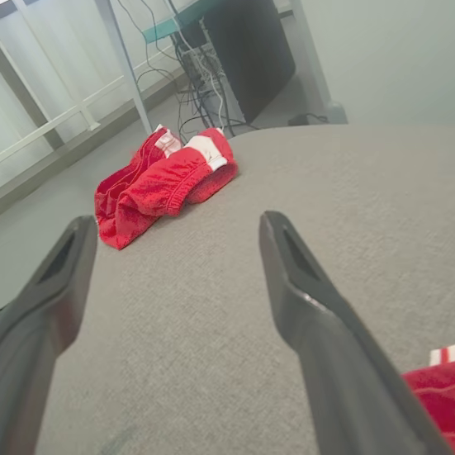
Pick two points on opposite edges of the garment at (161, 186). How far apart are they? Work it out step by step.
Real size ≈ 6.7 cm
Endpoints: (149, 167), (179, 212)
Size in pixels = sqrt((179 - 149)^2 + (212 - 167)^2) = 54 px
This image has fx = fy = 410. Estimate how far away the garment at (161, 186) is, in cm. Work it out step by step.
Depth = focal length * real size / size in pixels = 410 * 6.7 / 54 = 50.9 cm
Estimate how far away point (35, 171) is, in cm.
240.7
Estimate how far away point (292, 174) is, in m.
0.442
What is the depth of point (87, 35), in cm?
246.3
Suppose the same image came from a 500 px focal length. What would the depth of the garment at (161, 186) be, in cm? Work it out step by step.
Depth = focal length * real size / size in pixels = 500 * 6.7 / 54 = 62.0 cm
